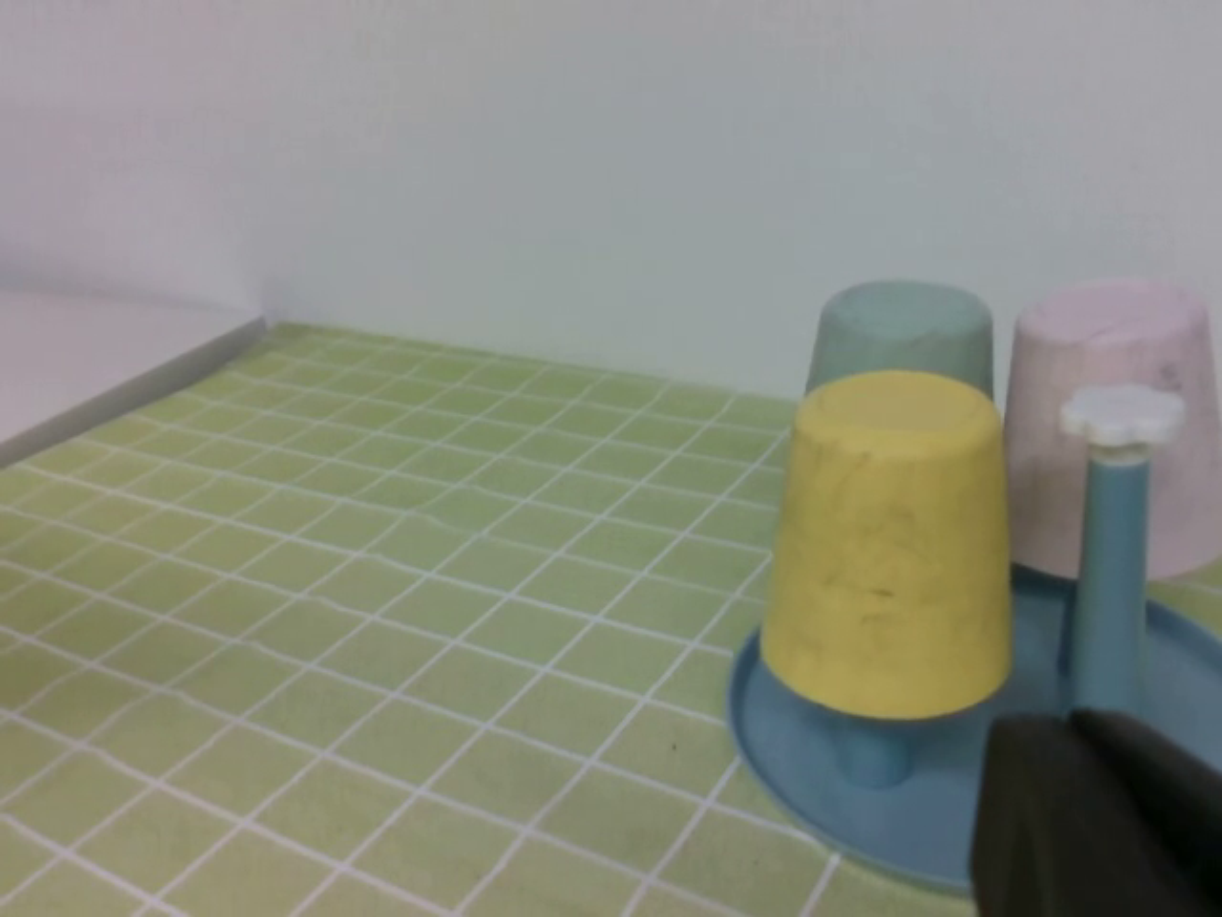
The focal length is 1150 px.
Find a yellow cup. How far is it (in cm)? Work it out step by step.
Location: (892, 547)
Edges: (886, 371), (886, 717)
Apparent span = 717 - 371 = 346 px
Actual span: about 10.2 cm
Distance from the camera = focal length * actual span / apparent span = 1150 * 10.2 / 346 = 33.9 cm
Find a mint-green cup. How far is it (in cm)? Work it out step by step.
Location: (898, 342)
Edges: (815, 336), (992, 339)
Apparent span = sqrt((992 - 815)^2 + (339 - 336)^2) = 177 px
Actual span: about 5.8 cm
Distance from the camera = focal length * actual span / apparent span = 1150 * 5.8 / 177 = 37.7 cm
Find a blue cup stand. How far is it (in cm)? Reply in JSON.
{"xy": [898, 809], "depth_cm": 38.3}
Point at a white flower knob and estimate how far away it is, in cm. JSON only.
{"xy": [1121, 419], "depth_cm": 31.0}
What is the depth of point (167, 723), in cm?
48.3
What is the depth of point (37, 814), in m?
0.439
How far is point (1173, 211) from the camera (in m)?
0.543
